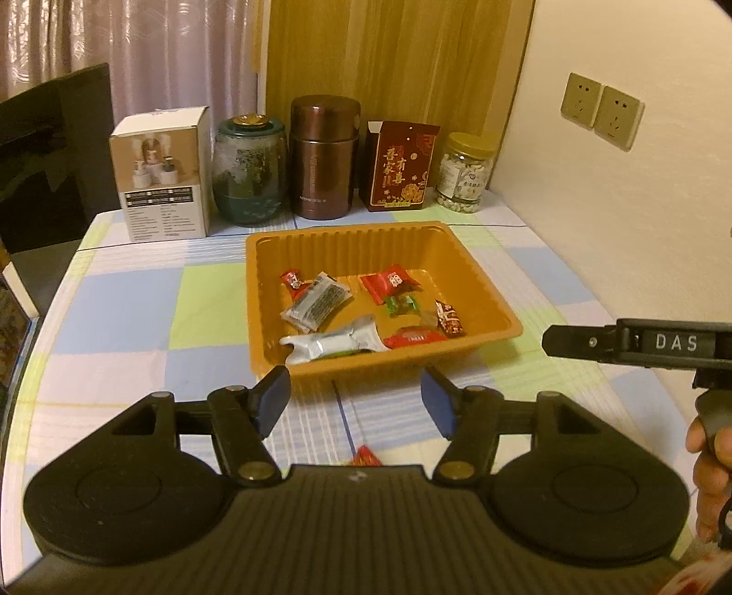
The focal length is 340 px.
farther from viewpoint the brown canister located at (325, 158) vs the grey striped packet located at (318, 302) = brown canister
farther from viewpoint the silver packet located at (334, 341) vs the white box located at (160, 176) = white box
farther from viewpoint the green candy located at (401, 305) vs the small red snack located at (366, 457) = green candy
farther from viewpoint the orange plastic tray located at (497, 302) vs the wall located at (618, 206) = wall
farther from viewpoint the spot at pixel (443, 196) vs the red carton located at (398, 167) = spot at pixel (443, 196)
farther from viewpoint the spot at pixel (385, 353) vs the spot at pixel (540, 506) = spot at pixel (385, 353)
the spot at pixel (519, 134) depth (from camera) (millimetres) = 612
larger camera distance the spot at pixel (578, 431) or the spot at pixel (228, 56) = spot at pixel (228, 56)
